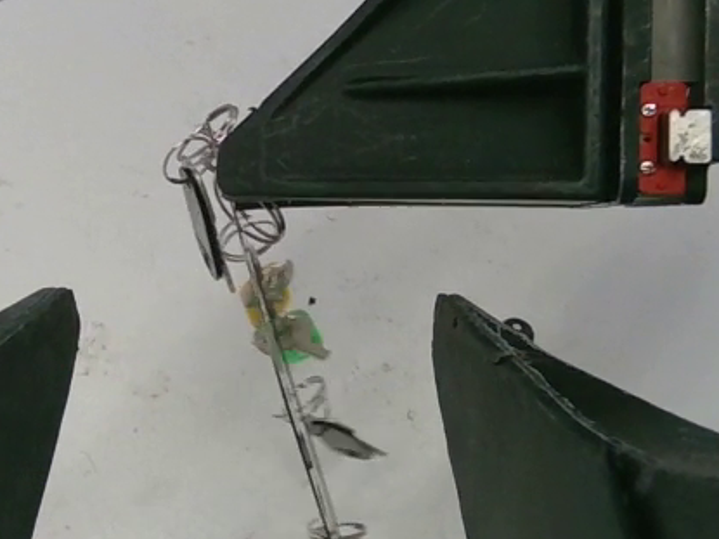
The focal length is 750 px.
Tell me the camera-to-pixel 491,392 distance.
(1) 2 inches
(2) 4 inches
(2) 4 inches
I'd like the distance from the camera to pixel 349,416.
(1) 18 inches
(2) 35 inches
(1) 18 inches
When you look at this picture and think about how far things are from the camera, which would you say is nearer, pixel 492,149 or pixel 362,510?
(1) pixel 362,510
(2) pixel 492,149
(2) pixel 492,149
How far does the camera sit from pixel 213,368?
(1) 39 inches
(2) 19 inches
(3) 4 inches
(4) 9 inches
(2) 19 inches
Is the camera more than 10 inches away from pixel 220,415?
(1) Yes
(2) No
(1) Yes
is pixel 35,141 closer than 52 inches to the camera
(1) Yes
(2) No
(1) Yes
